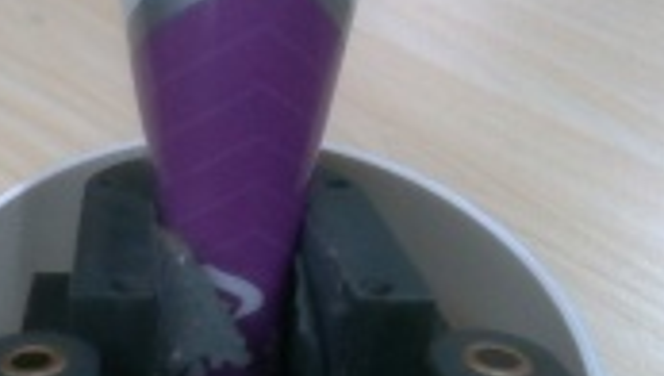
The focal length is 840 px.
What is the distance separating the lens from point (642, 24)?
358 millimetres

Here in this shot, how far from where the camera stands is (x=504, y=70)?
32.4 cm

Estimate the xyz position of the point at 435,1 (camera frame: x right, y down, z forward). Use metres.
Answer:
(0.041, -0.077, 0.362)

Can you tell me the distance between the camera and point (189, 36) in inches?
3.20

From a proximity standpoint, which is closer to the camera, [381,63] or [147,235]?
[147,235]

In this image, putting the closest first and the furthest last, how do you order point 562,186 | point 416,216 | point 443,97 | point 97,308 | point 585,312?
point 97,308
point 416,216
point 585,312
point 562,186
point 443,97

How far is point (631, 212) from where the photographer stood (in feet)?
0.883

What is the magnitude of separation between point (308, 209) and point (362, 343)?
0.020m

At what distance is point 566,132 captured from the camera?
0.977 feet

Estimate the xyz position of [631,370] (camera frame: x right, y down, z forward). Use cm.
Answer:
(7.0, 4.4, 22.4)

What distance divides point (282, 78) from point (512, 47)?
0.876 ft

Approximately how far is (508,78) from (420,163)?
6.3 centimetres

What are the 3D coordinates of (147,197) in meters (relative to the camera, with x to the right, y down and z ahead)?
(-0.020, 0.001, 0.089)

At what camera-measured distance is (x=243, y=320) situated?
0.085 meters

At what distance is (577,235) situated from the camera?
259 millimetres

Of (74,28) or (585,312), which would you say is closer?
(585,312)

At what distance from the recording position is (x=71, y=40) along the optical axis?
31.8cm

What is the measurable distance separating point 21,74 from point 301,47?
0.800ft

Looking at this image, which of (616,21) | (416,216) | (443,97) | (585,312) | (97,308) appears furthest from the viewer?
(616,21)

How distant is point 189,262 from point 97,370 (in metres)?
0.020

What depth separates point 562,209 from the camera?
268 mm

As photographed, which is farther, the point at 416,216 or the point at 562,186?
the point at 562,186

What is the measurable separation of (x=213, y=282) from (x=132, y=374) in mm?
14
